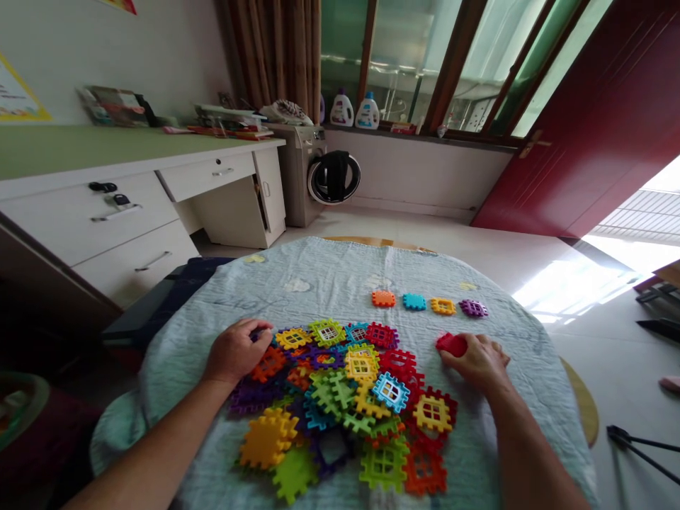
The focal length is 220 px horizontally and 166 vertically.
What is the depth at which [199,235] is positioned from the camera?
1.508 metres

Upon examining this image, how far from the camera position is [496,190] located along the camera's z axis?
180.1 cm

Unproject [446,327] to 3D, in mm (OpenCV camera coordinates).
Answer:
(238, 214, 466)

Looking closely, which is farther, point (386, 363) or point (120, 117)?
point (120, 117)

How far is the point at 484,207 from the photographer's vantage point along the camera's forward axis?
1979 mm

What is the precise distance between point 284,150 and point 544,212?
246.9 centimetres

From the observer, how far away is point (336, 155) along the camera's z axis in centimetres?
146.0

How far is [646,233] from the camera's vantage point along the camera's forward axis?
2.535m

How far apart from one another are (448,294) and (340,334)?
0.332 m

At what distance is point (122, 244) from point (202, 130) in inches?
32.13

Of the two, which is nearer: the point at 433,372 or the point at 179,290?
the point at 433,372

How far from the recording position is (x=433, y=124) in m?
1.668

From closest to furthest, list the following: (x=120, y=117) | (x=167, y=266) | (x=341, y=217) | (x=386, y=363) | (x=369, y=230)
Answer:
(x=386, y=363) < (x=167, y=266) < (x=120, y=117) < (x=369, y=230) < (x=341, y=217)

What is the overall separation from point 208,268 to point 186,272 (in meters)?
0.048

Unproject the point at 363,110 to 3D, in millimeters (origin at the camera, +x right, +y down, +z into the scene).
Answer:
(191, -1478, 1639)

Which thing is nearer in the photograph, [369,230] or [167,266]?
[167,266]

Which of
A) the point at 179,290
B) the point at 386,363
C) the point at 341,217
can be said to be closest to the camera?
the point at 386,363

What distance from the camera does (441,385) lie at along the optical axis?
36.1 cm

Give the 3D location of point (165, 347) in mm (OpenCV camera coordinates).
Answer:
(-284, 204, 408)

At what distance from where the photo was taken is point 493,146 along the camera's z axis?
163.1cm

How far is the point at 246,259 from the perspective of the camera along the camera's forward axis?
632 millimetres

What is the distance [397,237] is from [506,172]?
3.767 feet

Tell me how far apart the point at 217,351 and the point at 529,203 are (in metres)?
2.634
